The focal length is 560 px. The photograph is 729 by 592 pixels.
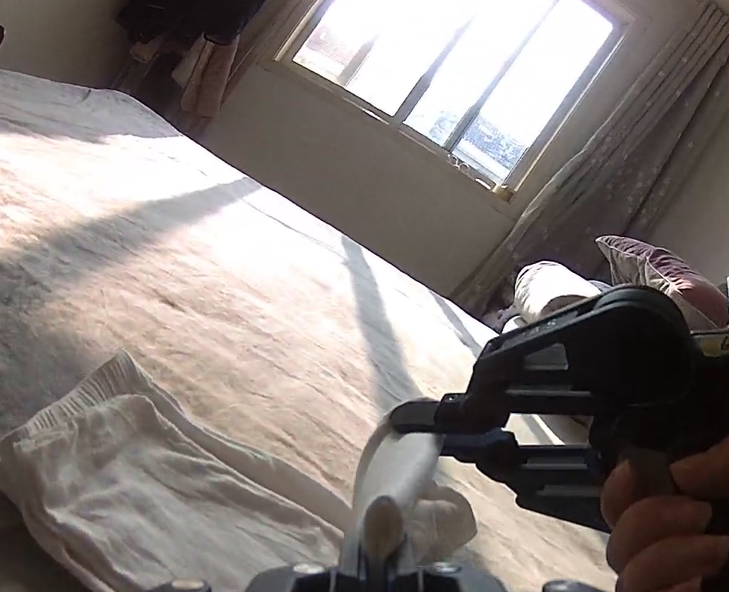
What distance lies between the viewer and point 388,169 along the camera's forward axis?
106.87 inches

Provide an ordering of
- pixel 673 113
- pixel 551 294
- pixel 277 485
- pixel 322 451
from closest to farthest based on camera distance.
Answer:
1. pixel 277 485
2. pixel 322 451
3. pixel 551 294
4. pixel 673 113

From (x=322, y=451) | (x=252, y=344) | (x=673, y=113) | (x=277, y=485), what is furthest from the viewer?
(x=673, y=113)

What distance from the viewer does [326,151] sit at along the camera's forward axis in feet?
8.880

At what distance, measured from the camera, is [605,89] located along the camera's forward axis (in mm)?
2563

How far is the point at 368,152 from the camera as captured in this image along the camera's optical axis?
2707mm

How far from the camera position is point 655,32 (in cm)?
249.1

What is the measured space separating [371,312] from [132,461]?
67.4 centimetres

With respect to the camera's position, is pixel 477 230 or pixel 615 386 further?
pixel 477 230

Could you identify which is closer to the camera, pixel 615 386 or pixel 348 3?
pixel 615 386

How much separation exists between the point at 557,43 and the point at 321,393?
2.890 m

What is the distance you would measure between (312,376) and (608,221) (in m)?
2.465

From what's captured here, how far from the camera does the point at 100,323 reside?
350 mm

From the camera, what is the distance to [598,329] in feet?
0.628

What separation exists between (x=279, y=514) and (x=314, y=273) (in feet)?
2.243

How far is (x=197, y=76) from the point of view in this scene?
2.444 metres

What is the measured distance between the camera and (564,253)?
2574 mm

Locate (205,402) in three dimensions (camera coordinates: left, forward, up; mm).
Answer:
(102, 342, -66)

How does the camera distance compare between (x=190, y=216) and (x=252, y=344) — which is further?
(x=190, y=216)

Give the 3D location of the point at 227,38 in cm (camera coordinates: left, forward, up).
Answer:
(61.4, 232.2, 120.9)

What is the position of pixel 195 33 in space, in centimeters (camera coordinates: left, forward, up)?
(75.6, 228.1, 123.9)

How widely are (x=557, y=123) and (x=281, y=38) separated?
145.0 cm

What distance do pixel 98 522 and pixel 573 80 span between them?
3.098 meters
